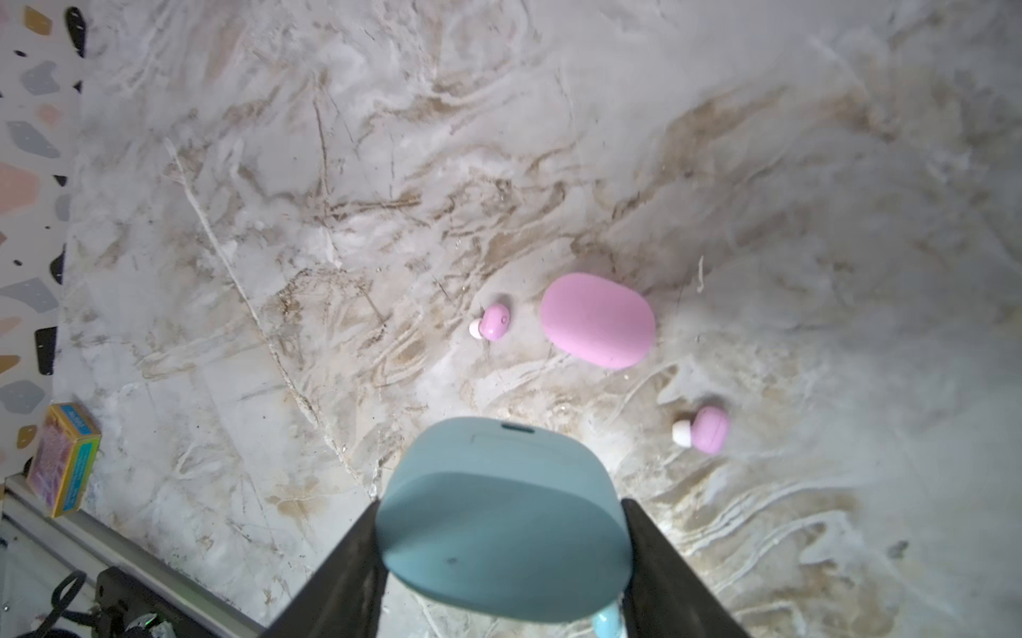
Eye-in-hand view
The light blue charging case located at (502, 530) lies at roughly 7.9 cm from the camera.
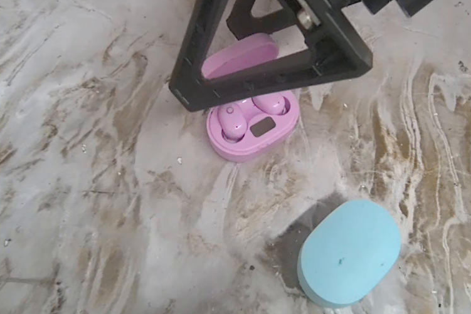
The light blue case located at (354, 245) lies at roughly 21.9 cm from the camera.
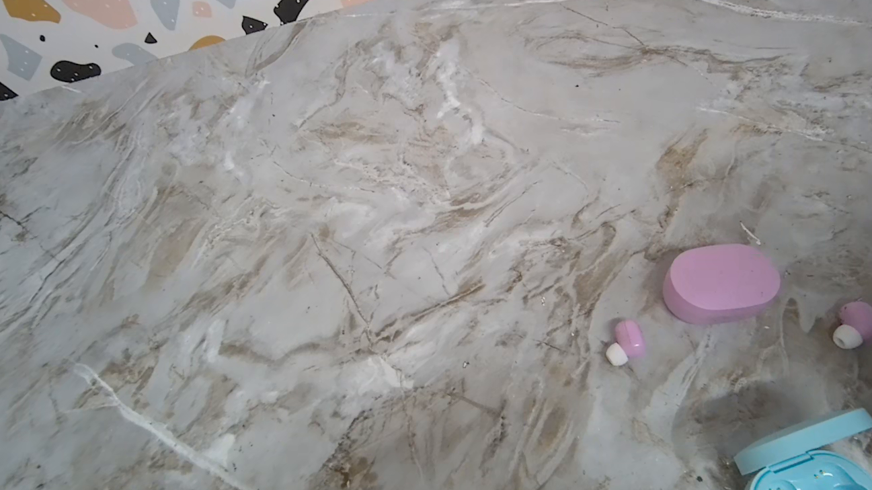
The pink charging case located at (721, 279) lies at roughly 25.7 cm from the camera.
